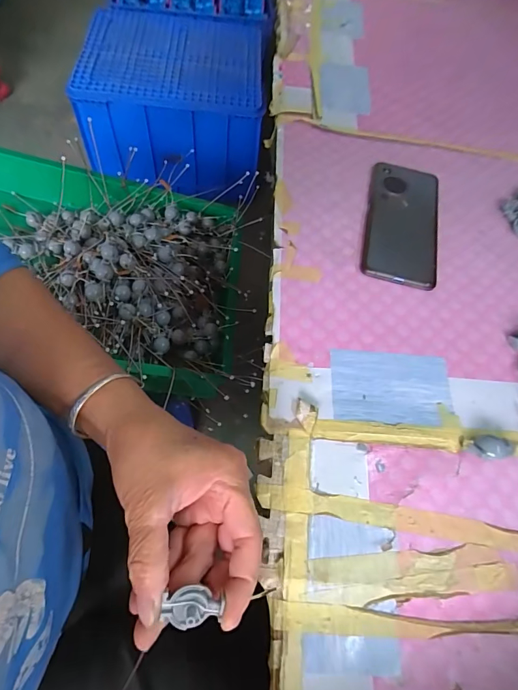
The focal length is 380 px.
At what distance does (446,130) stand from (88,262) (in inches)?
21.39

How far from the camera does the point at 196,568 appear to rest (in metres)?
0.234

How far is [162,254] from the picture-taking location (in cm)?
61.4

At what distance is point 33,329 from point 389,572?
1.060ft

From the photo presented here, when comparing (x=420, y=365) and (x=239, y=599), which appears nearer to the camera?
(x=239, y=599)

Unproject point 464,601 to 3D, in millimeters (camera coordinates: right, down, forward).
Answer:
(147, 183, 272)

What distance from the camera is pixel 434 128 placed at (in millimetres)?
488

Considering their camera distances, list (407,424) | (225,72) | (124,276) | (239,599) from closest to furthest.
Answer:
(239,599)
(407,424)
(124,276)
(225,72)

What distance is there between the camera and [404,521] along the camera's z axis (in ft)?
0.952

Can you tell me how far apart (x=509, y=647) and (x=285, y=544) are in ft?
0.559

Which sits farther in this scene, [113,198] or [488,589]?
[113,198]

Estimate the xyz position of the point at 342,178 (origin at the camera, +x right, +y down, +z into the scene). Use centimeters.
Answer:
(9.6, -19.3, 44.1)

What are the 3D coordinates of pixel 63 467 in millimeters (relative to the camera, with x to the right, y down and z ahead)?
(-153, 96, 298)

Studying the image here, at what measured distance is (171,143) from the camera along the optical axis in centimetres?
117.8

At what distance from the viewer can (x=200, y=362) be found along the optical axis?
567 millimetres

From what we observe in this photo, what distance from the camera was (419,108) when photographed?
514 millimetres

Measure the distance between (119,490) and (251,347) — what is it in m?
0.448

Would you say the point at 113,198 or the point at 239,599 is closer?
the point at 239,599

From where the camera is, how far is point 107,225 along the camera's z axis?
0.650 meters

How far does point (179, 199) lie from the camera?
69.0 cm

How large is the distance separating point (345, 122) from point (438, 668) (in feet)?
1.816

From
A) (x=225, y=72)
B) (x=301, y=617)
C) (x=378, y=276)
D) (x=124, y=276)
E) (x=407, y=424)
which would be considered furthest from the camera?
(x=225, y=72)

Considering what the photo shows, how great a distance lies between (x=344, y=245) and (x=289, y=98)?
24.9 centimetres
